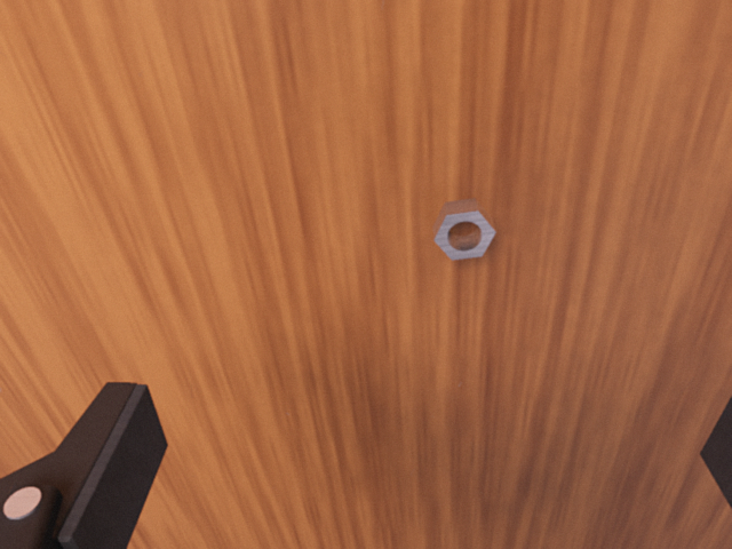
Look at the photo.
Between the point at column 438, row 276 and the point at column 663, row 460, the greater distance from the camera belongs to the point at column 663, row 460.
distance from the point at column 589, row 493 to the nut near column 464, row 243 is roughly 15.4 cm
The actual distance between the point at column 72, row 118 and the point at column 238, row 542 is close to 23.8 cm.
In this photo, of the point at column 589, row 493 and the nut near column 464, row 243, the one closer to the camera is the nut near column 464, row 243.
